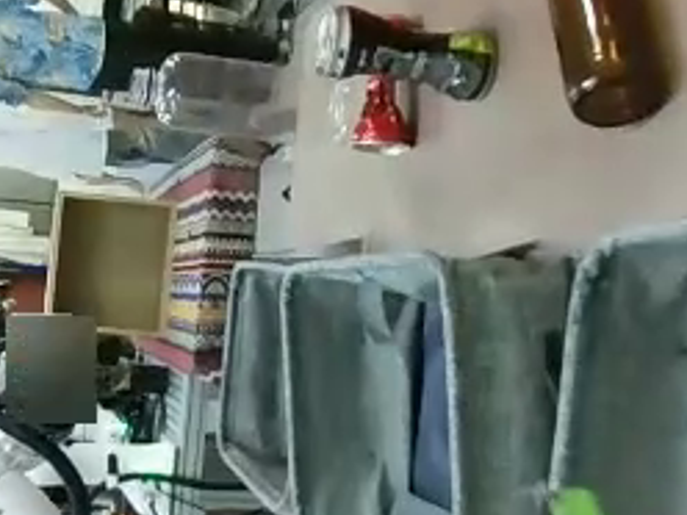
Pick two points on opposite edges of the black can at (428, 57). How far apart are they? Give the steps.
Physical size ≈ 13.6 cm
Edge pixels: (316, 37), (496, 70)
Size in the image = √((496 − 316)² + (70 − 37)²) = 183 px
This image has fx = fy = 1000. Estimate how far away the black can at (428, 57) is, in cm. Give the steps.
Distance = focal length × physical size / size in the image = 1000 × 13.6 / 183 = 74.3 cm
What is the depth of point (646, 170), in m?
0.527
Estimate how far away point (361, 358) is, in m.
0.796
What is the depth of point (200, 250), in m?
2.373
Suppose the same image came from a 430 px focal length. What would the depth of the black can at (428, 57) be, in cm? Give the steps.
Distance = focal length × physical size / size in the image = 430 × 13.6 / 183 = 32.0 cm
